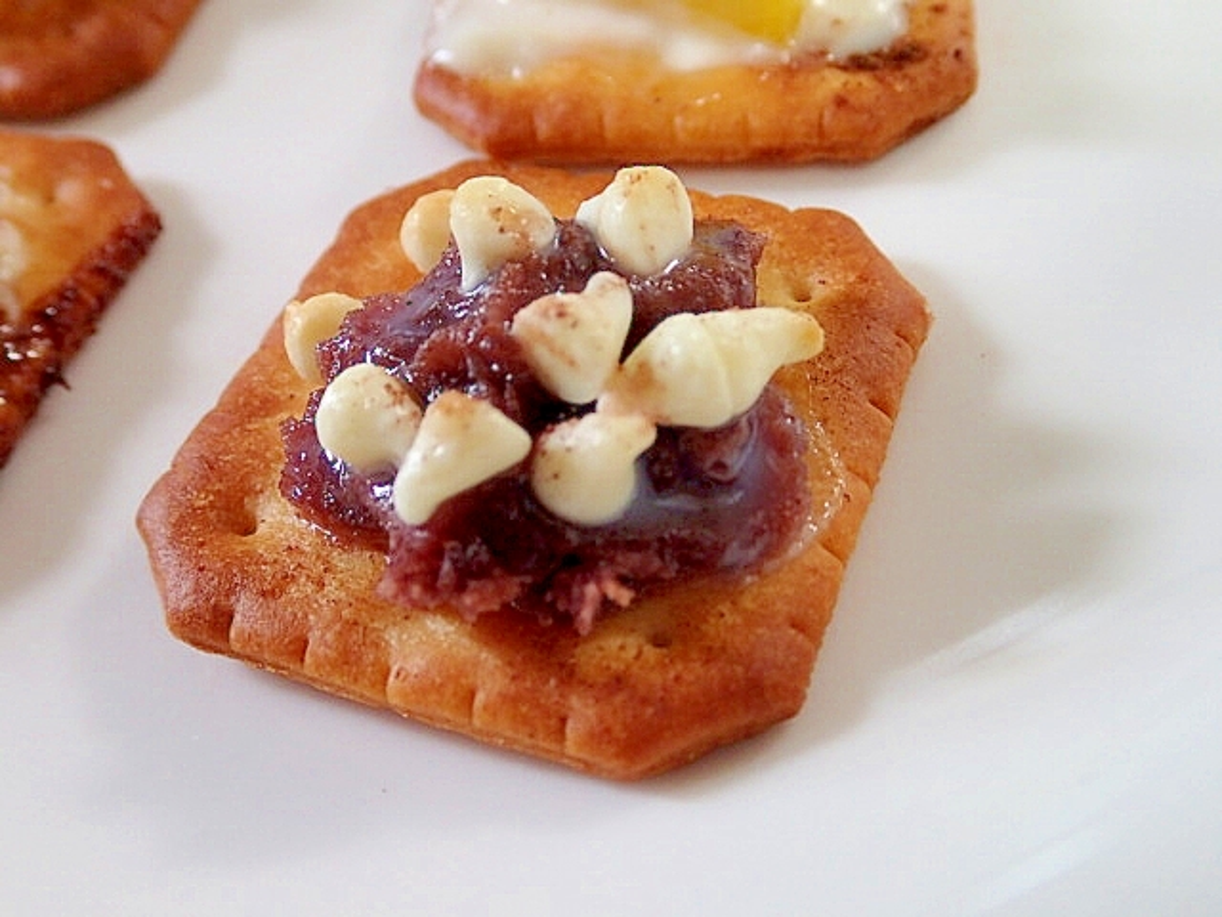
how much farther the spot at pixel 585,106 is than the spot at pixel 711,761: 40 mm
est. distance the chunky sweet bean filling located at 510,503 to the spot at pixel 976,365: 41 mm
the chunky sweet bean filling located at 510,503 z-depth: 149 mm
the spot at pixel 976,365 distance to camera: 171 mm
camera-to-spot at pixel 115,671 distance: 164 mm
